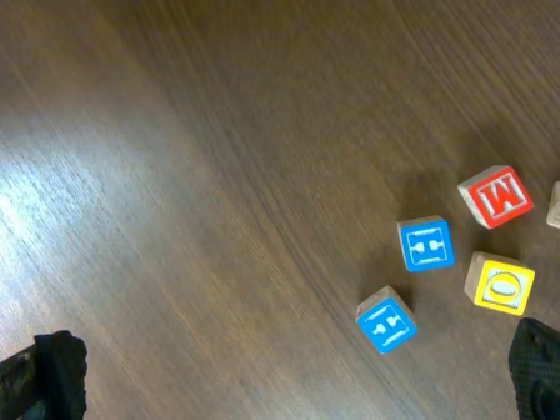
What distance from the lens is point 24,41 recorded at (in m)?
0.353

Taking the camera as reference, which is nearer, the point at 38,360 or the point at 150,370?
the point at 38,360

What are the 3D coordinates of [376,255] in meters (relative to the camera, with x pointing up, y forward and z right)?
(-0.034, 0.300, 0.072)

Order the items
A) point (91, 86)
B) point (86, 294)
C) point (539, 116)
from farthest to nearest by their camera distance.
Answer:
point (86, 294), point (91, 86), point (539, 116)

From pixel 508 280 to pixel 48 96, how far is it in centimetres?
38.7

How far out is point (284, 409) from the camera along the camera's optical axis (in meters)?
0.330

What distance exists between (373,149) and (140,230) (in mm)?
202

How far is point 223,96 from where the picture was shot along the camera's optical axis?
1.036ft

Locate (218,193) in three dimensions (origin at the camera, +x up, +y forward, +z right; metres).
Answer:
(0.013, 0.325, -0.049)

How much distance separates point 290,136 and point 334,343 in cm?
16.2

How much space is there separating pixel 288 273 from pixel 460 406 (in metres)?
0.161

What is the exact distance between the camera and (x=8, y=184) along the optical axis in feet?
1.219

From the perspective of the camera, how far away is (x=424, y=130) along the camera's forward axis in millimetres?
283

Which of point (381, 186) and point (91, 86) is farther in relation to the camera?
point (91, 86)

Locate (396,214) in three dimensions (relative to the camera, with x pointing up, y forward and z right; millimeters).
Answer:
(-3, 294, 85)

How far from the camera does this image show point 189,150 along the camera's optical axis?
327mm

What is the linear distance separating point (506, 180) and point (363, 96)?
0.365 feet

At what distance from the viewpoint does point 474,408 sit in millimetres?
295

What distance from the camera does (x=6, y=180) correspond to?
0.372 metres

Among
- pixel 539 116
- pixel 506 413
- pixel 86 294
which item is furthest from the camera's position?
pixel 86 294

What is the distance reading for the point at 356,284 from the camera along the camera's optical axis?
1.003 ft

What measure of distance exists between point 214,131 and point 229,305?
14.0 centimetres
